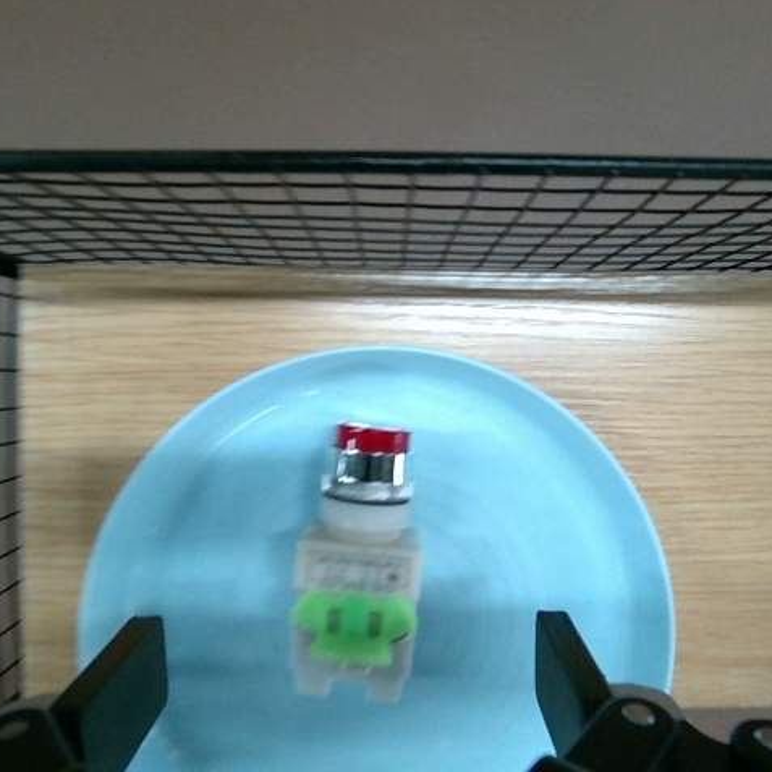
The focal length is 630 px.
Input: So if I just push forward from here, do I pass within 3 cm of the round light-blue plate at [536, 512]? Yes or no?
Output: no
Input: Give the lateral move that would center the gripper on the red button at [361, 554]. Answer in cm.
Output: 0.1 cm right
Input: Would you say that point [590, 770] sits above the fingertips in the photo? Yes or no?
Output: no
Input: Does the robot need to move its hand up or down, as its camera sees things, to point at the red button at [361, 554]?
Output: up
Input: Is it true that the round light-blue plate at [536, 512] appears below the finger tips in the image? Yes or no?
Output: no
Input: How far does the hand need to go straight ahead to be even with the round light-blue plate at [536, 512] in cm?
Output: 4.4 cm
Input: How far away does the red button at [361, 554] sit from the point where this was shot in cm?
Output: 18.1 cm
